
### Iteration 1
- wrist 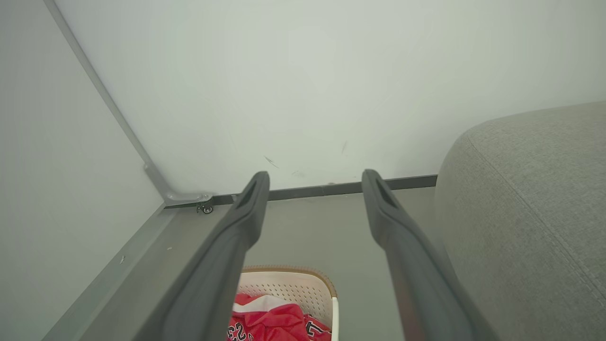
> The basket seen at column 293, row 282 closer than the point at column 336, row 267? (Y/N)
Y.
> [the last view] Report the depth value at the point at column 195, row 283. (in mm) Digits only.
63

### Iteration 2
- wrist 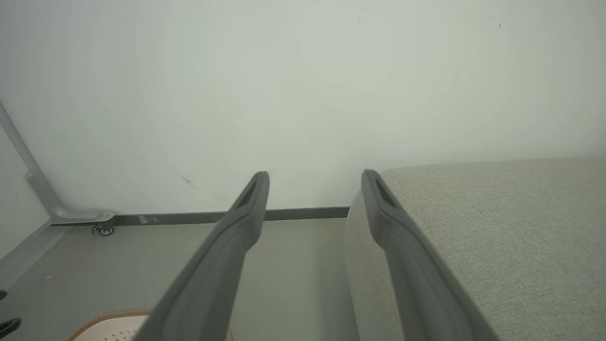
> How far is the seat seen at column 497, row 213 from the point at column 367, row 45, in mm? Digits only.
467
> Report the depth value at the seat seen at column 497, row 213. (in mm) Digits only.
299
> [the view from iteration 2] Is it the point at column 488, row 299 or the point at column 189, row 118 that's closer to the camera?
point at column 488, row 299
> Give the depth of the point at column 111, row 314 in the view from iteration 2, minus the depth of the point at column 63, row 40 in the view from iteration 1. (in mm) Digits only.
-260
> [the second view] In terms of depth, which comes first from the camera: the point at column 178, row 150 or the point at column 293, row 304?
point at column 293, row 304
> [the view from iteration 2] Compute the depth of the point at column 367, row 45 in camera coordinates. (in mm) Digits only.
560
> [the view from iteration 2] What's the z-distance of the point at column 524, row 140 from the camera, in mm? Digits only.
686
